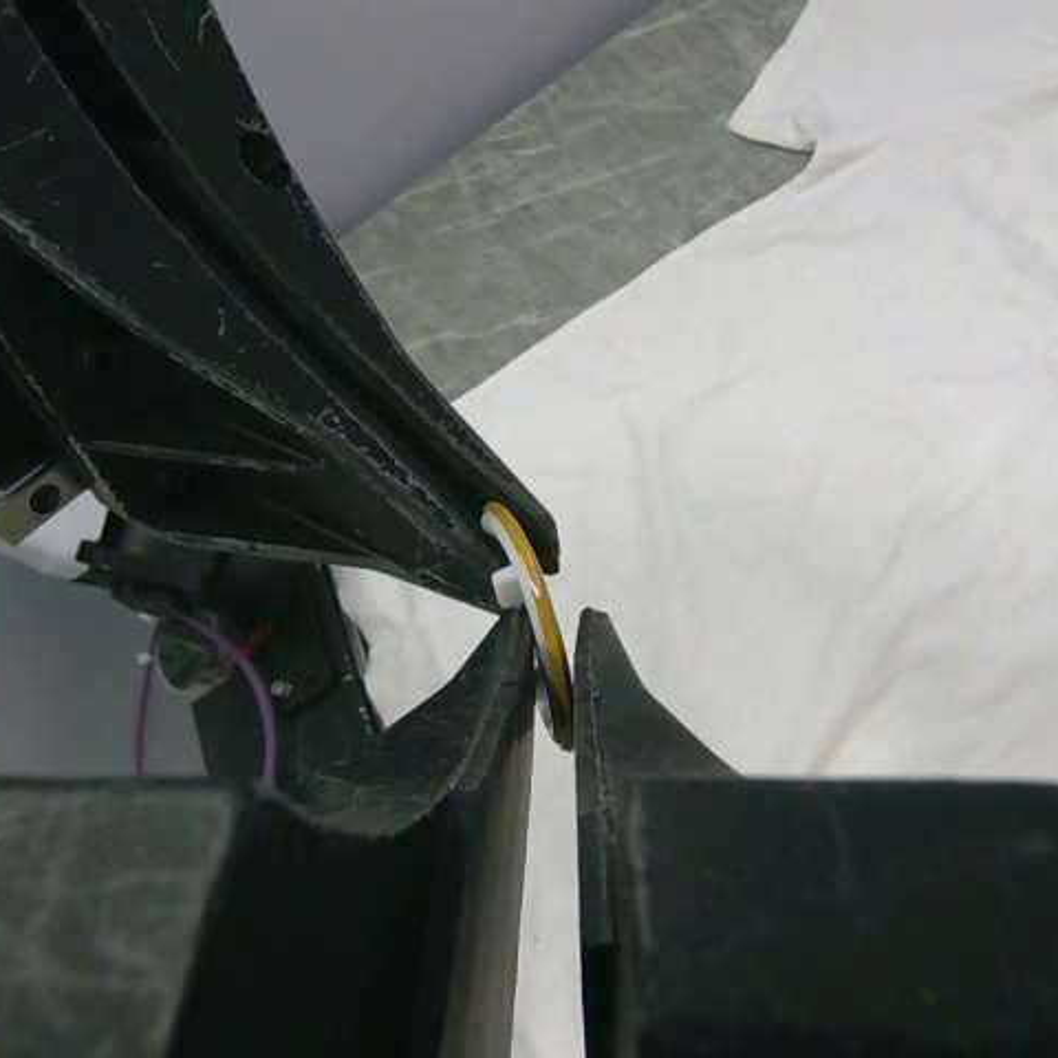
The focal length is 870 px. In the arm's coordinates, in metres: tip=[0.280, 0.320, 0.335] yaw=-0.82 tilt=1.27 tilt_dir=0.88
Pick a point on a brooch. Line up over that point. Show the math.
Brooch: pixel (527, 585)
Where the gripper would land: (826, 783)
Error right in the picture ≈ -0.002 m
Error up in the picture ≈ 0.006 m
Picture right, in the arm's axes = (cos(yaw), sin(yaw)) = (cos(-0.82), sin(-0.82)) = (0.682, -0.731)
Picture up, in the arm's axes = (-sin(yaw), cos(yaw)) = (0.731, 0.682)
Move = error right × picture right + error up × picture up = -0.002 × (0.682, -0.731) + 0.006 × (0.731, 0.682) = (0.003, 0.006) m
New position = tip + move = (0.280, 0.320) + (0.003, 0.006) = (0.283, 0.326) m
Distance to move = √(0.003² + 0.006²) = 0.007 m
Already lined up (within 0.02 m)? 0.007 < 0.02, so yes
